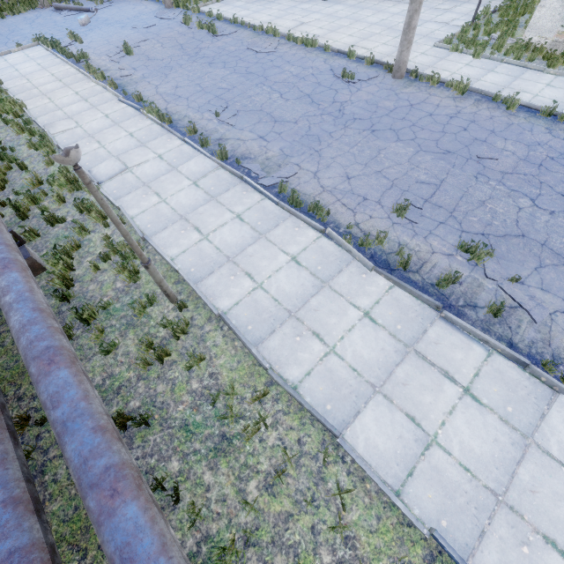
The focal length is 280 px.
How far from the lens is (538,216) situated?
263 inches

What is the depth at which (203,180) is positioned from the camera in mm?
8133

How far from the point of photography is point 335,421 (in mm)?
4477

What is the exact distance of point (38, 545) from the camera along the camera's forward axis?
297 centimetres

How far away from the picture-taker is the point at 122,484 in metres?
3.14

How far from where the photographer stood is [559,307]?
535cm

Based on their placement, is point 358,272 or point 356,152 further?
point 356,152

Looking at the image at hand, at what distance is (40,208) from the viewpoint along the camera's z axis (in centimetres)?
760

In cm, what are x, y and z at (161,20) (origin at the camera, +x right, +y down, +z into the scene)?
(-732, -1591, 1717)

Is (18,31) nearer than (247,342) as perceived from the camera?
No

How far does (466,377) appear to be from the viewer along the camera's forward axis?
4.70m

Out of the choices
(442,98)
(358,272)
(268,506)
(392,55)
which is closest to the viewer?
(268,506)

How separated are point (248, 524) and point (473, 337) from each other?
4.72 m

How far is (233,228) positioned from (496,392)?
613 centimetres

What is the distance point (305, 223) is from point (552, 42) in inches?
545

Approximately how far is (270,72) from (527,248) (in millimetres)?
11706

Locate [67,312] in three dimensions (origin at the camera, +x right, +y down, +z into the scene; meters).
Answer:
(-4.47, 0.63, 5.88)

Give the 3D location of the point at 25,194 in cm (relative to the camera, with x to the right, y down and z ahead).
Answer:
(-694, -238, 764)

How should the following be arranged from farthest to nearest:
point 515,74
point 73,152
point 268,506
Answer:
point 515,74 → point 268,506 → point 73,152

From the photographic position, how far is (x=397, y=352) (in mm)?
5047

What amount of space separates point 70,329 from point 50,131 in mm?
8799

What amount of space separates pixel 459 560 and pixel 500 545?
0.64 meters
